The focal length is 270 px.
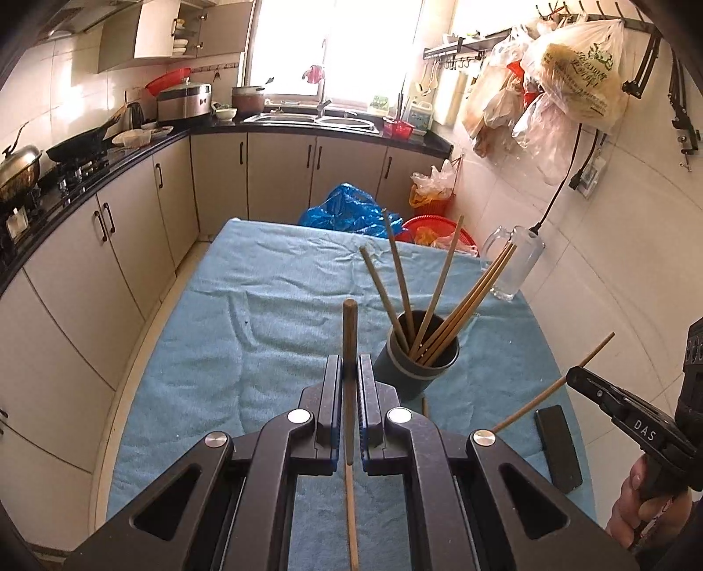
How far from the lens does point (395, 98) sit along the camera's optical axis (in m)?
1.474

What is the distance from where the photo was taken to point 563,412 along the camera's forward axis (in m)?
0.325

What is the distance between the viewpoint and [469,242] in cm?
93.3

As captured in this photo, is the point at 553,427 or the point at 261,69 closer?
the point at 553,427

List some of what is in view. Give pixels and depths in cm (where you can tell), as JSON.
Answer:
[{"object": "dark cup", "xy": [415, 365], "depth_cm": 26.3}, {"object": "blue cloth", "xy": [246, 316], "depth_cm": 37.9}, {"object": "wooden chopstick", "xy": [349, 325]}]

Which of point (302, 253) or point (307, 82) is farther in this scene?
point (307, 82)

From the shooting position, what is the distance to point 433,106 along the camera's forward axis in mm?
1379

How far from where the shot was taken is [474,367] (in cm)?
38.7

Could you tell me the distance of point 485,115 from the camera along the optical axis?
0.710 m

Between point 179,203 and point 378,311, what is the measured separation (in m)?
1.350

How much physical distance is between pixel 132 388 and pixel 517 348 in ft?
4.439

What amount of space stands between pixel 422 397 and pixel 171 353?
0.350m

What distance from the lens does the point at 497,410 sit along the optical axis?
33.4 centimetres

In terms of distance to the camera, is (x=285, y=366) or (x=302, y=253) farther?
(x=302, y=253)

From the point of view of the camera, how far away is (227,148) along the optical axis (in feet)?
3.909

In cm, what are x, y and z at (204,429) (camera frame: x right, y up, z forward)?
(-16.8, -15.8, 24.9)

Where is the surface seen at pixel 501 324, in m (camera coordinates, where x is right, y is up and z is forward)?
(0.299, -0.062, 0.469)

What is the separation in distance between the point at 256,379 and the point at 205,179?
1441 mm
